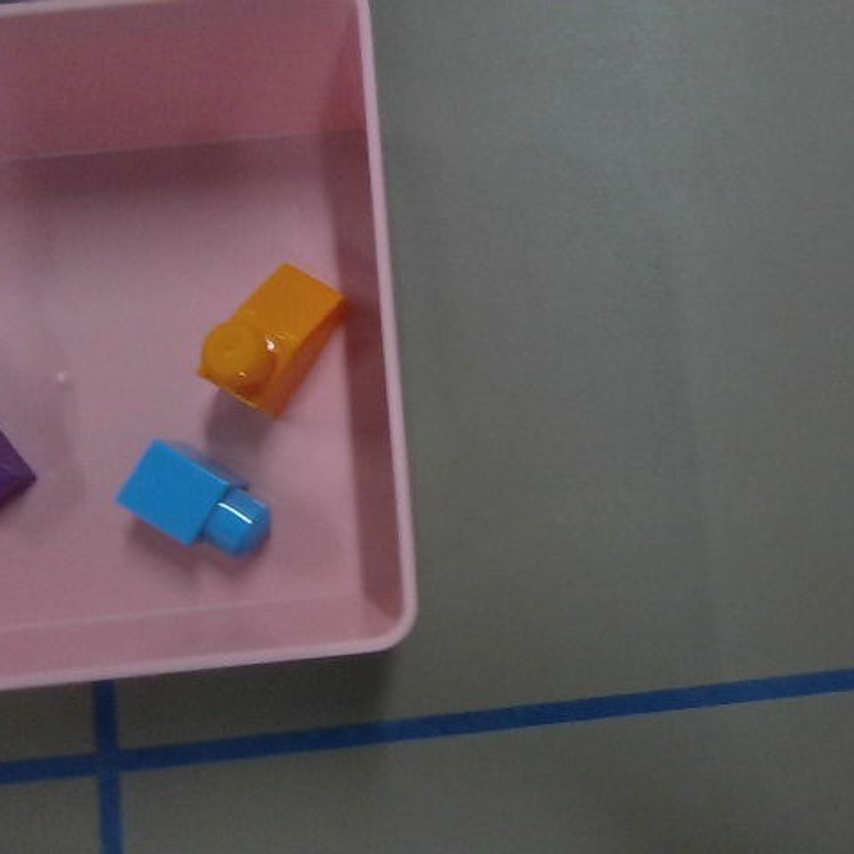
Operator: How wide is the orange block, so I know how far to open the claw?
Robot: Somewhere near 4 cm.
